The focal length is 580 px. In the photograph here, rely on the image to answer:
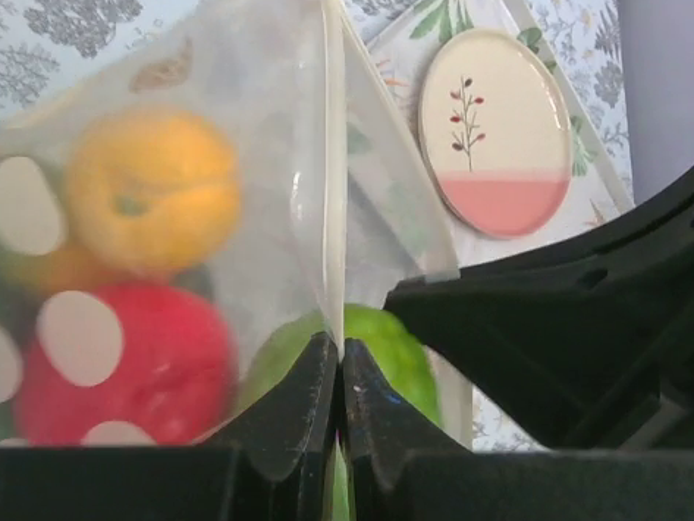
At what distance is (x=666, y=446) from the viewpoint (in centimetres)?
16.1

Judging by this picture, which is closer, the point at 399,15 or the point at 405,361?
the point at 405,361

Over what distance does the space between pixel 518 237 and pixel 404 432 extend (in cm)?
52.6

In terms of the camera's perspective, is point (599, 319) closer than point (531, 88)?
Yes

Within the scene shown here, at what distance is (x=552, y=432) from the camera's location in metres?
0.192

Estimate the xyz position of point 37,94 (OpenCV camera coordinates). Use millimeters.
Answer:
(-199, -106, 369)

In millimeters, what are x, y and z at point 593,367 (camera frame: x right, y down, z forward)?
(76, 33, 177)

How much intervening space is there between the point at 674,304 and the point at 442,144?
1.329ft

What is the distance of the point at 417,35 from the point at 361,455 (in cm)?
53.0

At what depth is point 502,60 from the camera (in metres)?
0.592

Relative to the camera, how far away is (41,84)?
371 millimetres

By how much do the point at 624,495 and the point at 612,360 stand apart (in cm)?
15.5

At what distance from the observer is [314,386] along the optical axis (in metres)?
0.104

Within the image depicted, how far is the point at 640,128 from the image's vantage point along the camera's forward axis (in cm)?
77.0

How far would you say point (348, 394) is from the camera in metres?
0.102

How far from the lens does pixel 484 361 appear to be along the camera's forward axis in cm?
20.2

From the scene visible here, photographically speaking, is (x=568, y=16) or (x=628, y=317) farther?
(x=568, y=16)

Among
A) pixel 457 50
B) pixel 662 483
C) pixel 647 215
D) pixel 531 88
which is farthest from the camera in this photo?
pixel 531 88

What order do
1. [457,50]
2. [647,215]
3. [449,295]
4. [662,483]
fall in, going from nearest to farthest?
[662,483], [647,215], [449,295], [457,50]

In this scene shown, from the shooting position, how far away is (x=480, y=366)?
20.4 centimetres

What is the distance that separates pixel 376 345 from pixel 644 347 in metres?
0.080

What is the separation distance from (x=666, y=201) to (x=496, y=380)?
79 mm

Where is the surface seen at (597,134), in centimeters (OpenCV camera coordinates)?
(29.2, -14.7, 67.2)
